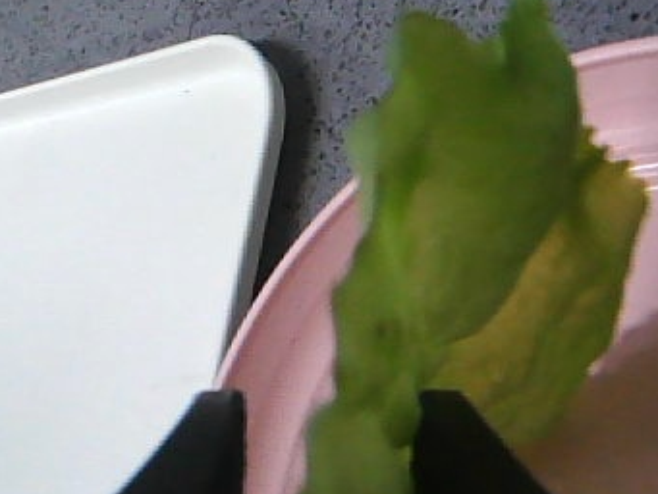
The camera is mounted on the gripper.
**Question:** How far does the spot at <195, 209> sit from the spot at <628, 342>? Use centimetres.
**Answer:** 14

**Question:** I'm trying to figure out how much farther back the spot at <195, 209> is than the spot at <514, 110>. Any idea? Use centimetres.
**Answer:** 17

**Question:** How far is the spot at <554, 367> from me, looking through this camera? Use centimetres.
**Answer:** 16

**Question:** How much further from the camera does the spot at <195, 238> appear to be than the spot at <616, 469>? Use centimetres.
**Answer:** 10

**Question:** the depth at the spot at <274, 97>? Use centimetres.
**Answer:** 27

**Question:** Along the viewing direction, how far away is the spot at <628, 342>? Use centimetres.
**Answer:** 19

